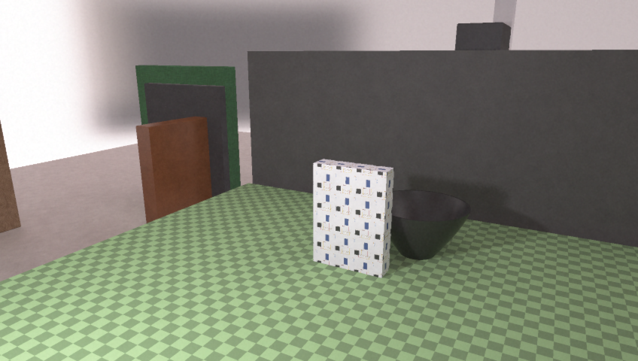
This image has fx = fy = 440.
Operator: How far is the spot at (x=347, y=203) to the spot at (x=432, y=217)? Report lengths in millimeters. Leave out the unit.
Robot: 311
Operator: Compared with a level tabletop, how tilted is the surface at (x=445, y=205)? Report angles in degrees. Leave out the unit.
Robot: 65
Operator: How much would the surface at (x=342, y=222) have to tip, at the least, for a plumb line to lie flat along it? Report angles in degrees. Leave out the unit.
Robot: 0
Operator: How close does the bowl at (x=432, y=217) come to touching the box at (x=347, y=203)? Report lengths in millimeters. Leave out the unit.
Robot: 9
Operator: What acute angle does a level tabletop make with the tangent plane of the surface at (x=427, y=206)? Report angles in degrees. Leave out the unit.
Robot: 63
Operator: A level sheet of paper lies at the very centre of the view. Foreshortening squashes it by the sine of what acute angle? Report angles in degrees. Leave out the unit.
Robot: 16
